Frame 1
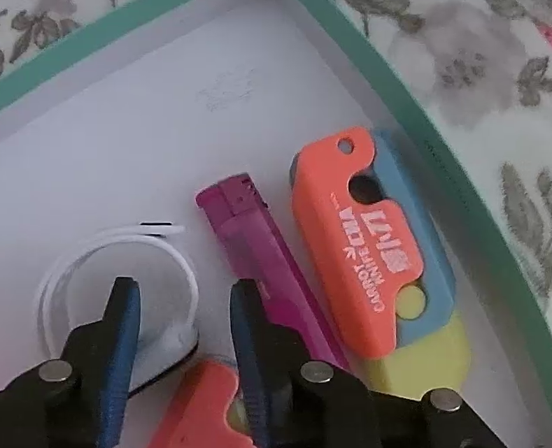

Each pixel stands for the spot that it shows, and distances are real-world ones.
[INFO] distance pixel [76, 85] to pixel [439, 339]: 171 mm
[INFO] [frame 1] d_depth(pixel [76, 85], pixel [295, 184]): 25 mm
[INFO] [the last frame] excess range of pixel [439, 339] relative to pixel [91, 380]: 52 mm
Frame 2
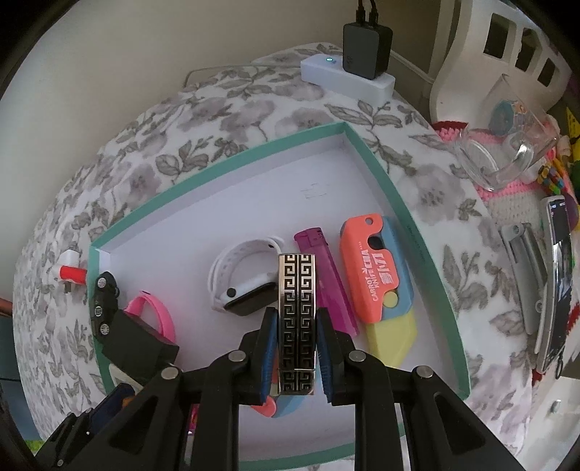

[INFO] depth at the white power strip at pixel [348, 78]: 189 mm
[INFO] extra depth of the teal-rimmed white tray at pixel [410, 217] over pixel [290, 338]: 21 mm
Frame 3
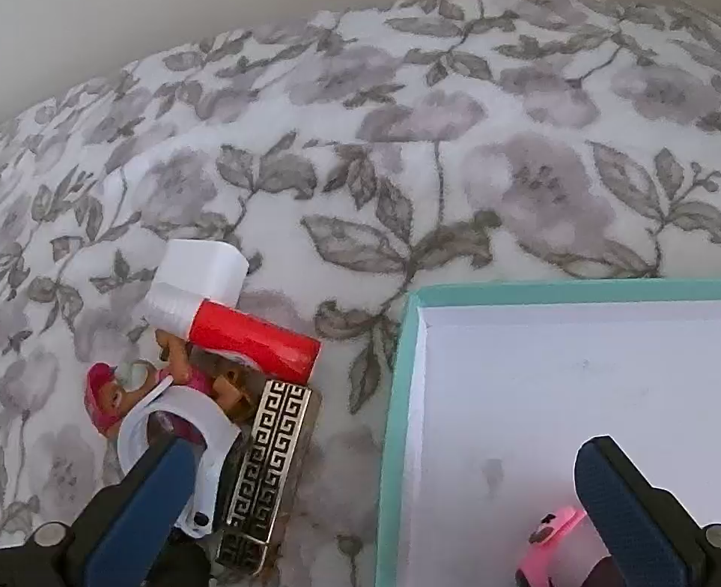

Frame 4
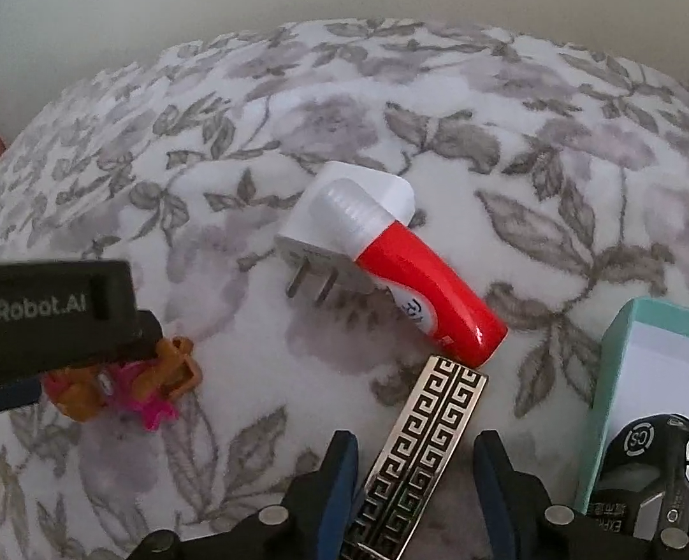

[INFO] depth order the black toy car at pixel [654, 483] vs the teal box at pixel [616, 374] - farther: the teal box
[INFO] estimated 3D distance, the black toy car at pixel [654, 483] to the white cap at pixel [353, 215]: 117 mm
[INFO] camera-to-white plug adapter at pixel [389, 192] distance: 147 mm
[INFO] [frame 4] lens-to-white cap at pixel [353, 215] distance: 121 mm
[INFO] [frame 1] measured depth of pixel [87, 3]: 182 mm
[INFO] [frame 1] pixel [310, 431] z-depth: 74 mm
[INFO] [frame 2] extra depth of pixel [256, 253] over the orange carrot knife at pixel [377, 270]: 38 mm
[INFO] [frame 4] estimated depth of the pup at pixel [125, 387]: 134 mm
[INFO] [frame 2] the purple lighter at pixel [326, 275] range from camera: 148 mm
